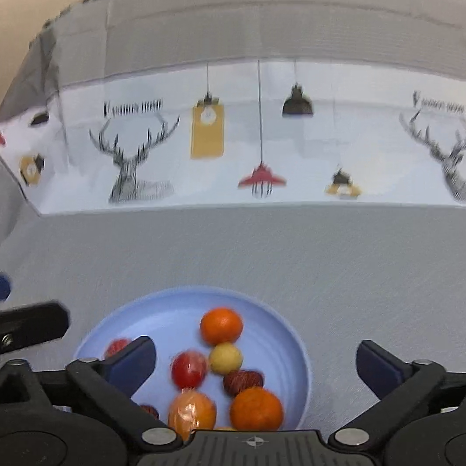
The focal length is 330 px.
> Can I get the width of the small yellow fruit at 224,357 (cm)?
The small yellow fruit at 224,357: about 2.9 cm.
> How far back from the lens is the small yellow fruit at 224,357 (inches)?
10.1 in.
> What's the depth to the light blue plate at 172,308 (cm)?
The camera is 31.4 cm from the light blue plate at 172,308.
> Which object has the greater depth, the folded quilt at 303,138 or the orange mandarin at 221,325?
Farther: the folded quilt
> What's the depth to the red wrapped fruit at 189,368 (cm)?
24.2 cm from the camera.
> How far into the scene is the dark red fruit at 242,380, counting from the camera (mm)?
Depth: 239 mm.
